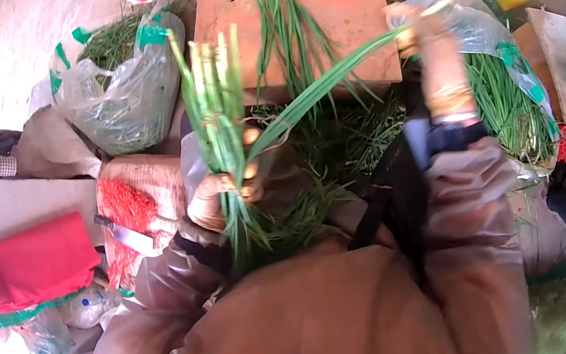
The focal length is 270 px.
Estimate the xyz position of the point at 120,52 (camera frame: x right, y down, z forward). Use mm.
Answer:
(-571, -434, 766)

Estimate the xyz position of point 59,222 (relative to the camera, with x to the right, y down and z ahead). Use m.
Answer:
(-0.716, 0.157, 0.656)

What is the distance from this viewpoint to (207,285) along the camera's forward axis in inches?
14.49

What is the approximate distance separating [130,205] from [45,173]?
1.568 feet

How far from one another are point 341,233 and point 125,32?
0.973 m

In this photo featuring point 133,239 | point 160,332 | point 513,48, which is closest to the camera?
point 160,332

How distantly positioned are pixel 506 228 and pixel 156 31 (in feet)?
3.213

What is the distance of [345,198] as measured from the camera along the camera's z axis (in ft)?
1.575

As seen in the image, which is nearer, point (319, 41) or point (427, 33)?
point (427, 33)

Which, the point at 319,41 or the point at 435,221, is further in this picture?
the point at 319,41

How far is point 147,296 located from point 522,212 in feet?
4.073

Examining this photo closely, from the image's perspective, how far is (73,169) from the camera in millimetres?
848

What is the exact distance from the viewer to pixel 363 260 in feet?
0.956

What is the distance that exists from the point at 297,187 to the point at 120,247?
69.7 cm

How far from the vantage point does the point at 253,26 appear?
606 millimetres

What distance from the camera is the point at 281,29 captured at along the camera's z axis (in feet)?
1.940

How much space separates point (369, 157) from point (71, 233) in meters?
0.976

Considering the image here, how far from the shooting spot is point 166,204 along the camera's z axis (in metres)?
0.763

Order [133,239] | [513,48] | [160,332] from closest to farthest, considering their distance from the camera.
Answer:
[160,332] < [513,48] < [133,239]

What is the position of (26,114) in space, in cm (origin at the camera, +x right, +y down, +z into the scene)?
(-154.7, -36.1, 107.0)

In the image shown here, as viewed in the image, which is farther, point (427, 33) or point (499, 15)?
point (499, 15)

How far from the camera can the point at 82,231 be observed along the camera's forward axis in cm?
70.6

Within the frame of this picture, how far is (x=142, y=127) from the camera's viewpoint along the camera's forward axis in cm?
84.2
